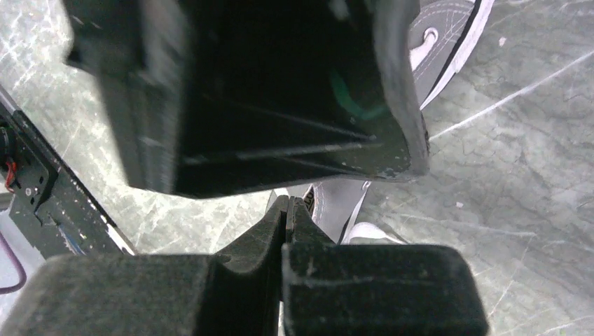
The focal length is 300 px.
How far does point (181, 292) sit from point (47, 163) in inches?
17.78

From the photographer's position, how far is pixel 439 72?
0.174 meters

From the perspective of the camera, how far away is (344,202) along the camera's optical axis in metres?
0.178

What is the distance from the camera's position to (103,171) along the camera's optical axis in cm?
33.9

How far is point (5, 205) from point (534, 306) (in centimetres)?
59.0

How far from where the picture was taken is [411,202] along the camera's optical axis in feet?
0.712

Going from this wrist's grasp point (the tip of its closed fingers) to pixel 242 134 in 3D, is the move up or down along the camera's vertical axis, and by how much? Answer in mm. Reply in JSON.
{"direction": "up", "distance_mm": 25}

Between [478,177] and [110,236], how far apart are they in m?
0.369

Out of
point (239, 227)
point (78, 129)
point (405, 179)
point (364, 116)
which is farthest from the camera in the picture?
point (78, 129)

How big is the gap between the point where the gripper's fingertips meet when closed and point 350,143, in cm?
8.1

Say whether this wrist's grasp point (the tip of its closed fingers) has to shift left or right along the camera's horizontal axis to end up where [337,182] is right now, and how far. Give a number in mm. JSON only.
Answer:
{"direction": "right", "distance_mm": 25}

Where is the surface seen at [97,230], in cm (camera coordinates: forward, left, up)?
(34.8, 23.7, -7.4)

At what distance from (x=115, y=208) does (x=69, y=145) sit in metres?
0.103

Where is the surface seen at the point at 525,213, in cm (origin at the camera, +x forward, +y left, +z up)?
(19.1, -14.2, -3.0)

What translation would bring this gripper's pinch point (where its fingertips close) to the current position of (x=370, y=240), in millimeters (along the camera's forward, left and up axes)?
(80, -57, -37)

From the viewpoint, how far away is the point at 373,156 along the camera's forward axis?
84mm

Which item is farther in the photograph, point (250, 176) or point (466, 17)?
point (466, 17)

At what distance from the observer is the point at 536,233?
7.47 inches

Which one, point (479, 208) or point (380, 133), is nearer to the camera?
point (380, 133)

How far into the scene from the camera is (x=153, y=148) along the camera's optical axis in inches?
2.17

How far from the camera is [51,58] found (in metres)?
0.361

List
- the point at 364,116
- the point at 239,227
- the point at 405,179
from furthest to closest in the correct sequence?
the point at 239,227 → the point at 405,179 → the point at 364,116

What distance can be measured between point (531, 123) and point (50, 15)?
497 mm

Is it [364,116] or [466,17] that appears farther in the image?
[466,17]

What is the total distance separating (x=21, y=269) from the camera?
1.310ft

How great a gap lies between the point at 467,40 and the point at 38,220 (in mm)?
499

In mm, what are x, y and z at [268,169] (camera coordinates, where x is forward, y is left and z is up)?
(84, 9, -1)
